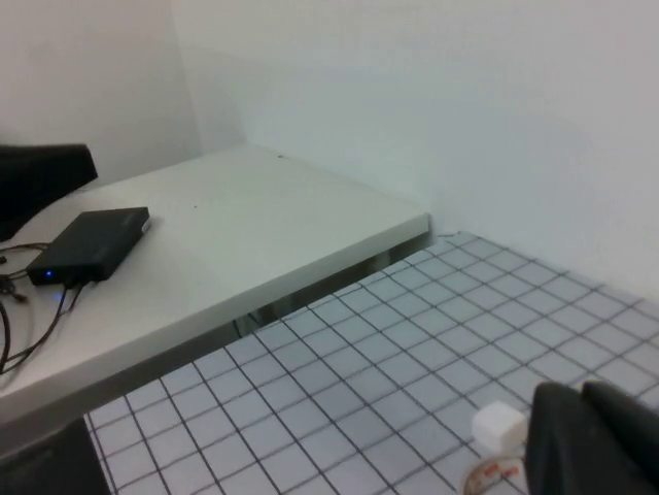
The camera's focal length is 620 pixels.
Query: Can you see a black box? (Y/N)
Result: Y
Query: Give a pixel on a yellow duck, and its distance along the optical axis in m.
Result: not found
